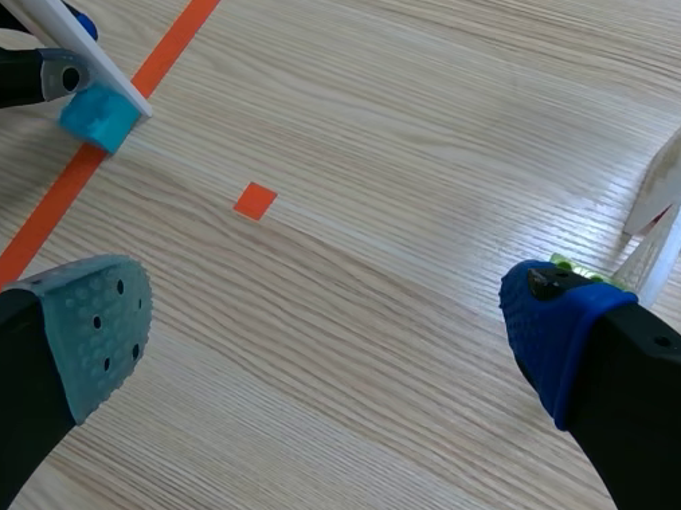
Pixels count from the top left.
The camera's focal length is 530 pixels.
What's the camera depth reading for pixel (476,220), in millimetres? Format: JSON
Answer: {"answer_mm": 292}
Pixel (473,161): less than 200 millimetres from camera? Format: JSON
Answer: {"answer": false}
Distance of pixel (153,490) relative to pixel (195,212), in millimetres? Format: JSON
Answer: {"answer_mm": 155}
